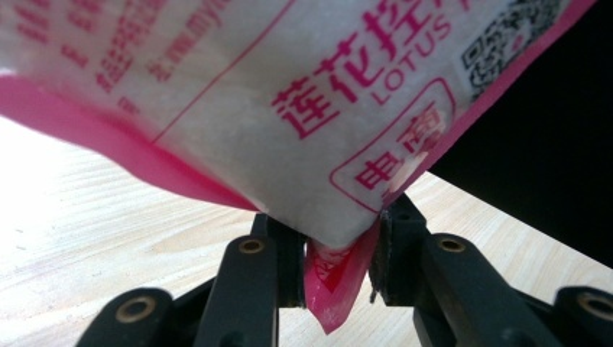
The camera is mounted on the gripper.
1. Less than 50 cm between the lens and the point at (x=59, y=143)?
yes
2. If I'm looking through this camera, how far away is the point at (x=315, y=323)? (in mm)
151 mm or so.
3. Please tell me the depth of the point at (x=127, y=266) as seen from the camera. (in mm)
Its depth is about 159 mm.
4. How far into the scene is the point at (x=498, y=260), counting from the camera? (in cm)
Maybe 22.4 cm.
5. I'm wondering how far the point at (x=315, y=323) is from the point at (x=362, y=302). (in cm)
They're about 3.0 cm apart.
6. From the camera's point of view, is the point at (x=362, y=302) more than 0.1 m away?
yes
